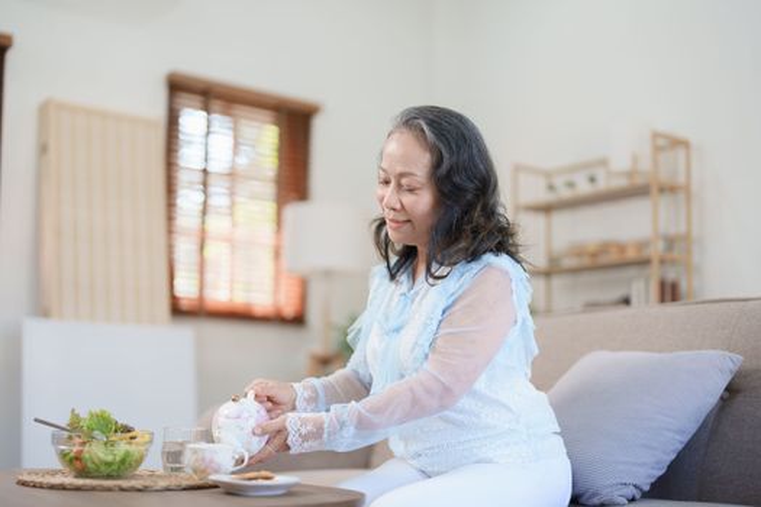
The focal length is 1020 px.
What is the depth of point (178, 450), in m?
1.70
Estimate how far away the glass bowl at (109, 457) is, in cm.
166.0
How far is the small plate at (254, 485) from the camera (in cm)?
151.1
